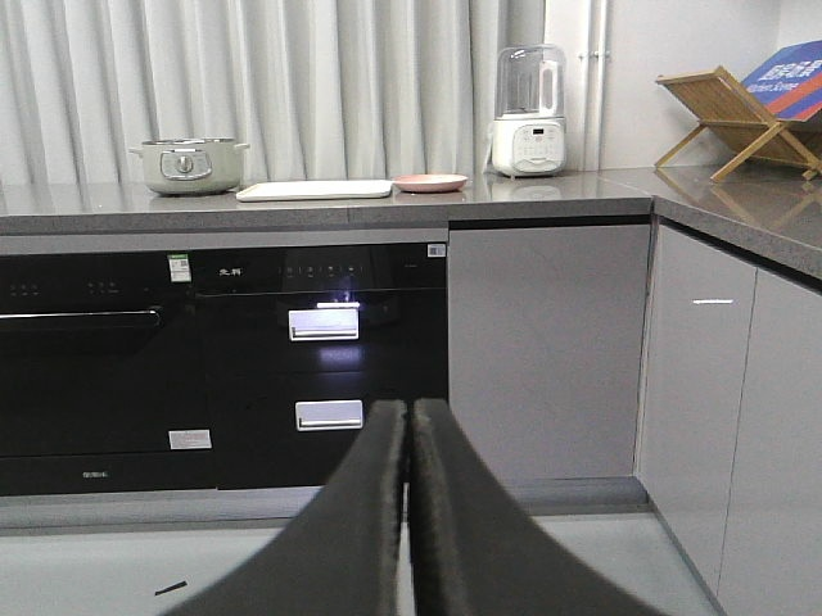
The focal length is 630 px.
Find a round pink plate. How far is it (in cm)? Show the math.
Pixel: (429, 182)
Edges: (393, 183), (466, 183)
Apparent size = 466 - 393 = 73 px
Physical size ≈ 18.8 cm
Distance from the camera = focal length × physical size / apparent size = 630 × 18.8 / 73 = 162.2 cm
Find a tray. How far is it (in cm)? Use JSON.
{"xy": [315, 190], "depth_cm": 165.4}
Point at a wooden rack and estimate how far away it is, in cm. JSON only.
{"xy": [737, 122], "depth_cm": 166.0}
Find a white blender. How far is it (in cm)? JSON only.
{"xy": [529, 113], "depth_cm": 184.2}
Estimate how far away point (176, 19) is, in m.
1.935
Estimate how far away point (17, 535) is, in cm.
165.2
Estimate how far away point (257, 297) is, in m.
1.497
